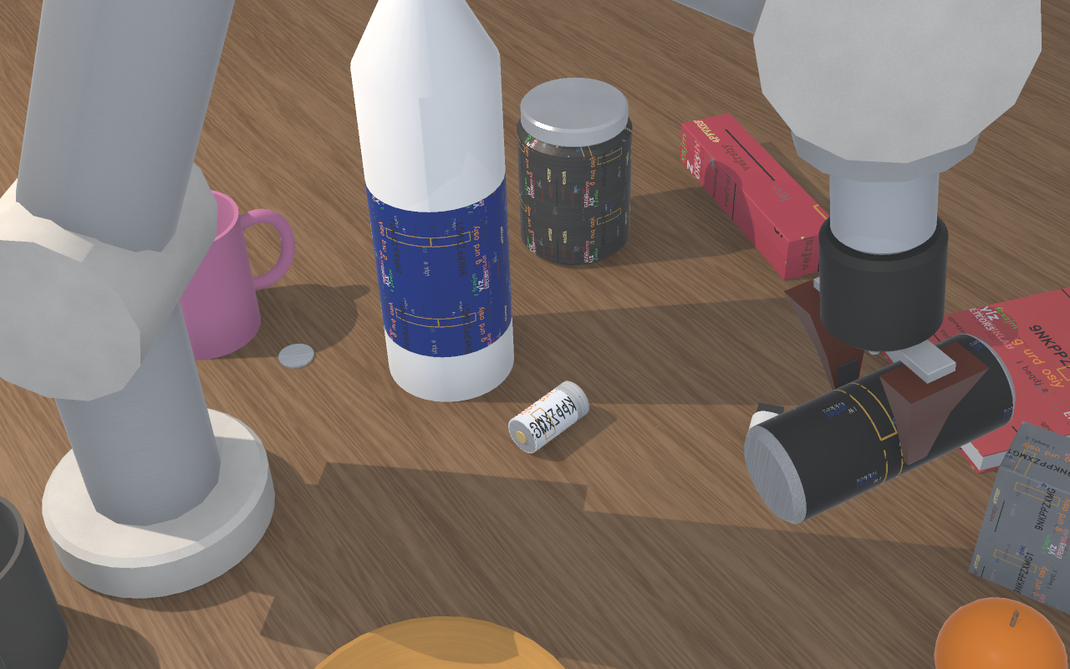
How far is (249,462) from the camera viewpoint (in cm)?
78.3

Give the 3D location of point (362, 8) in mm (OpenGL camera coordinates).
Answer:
(-179, 338, -1336)

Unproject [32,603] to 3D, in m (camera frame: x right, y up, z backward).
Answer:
(-0.265, -0.142, -0.678)

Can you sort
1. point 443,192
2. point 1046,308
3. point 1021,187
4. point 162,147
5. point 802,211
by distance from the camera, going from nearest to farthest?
point 162,147
point 443,192
point 1046,308
point 802,211
point 1021,187

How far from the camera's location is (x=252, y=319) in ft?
3.02

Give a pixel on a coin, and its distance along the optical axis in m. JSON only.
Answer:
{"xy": [296, 355], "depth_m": 0.909}

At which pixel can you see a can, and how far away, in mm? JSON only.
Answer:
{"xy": [862, 438], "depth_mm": 630}

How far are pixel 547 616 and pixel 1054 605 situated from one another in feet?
0.94

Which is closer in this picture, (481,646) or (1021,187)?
(481,646)

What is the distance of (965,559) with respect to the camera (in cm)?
75.6

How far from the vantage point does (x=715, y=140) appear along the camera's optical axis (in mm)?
1052

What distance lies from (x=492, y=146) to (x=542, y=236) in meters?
0.21

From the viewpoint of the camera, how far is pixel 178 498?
74.3 cm

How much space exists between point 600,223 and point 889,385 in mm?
401

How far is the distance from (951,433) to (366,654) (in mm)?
326

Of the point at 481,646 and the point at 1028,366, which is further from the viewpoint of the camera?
the point at 1028,366

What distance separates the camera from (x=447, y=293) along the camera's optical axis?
0.81 meters

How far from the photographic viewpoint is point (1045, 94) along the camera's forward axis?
1.17m

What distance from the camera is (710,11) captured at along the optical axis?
19.76 inches
